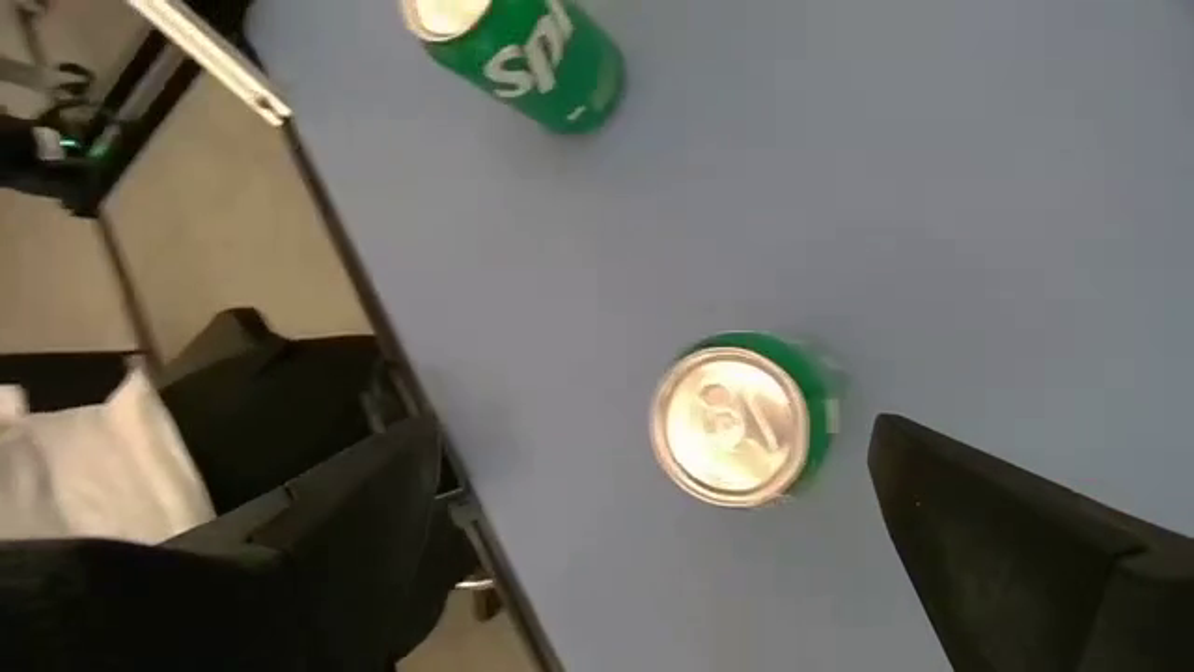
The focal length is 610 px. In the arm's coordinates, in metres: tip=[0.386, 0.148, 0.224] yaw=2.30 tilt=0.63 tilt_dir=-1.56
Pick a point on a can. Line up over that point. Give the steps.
Can: at (743, 407)
Going straight down, the gripper lands at: (776, 409)
Error right in the picture ≈ -0.010 m
Error up in the picture ≈ -0.001 m
Picture right, in the arm's axes = (cos(yaw), sin(yaw)) = (cos(2.30), sin(2.30)) = (-0.666, 0.746)
Picture up, in the arm's axes = (-sin(yaw), cos(yaw)) = (-0.746, -0.666)
Move = error right * picture right + error up * picture up = -0.010 * (-0.666, 0.746) + (-0.001) * (-0.746, -0.666) = (0.007, -0.007) m
Target = tip + move = (0.386, 0.148) + (0.007, -0.007) = (0.393, 0.141) m
Distance to move = sqrt(0.007^2 + (-0.007)^2) = 0.010 m
Lined up to begin with (within 0.02 m)? 0.010 < 0.02, so yes
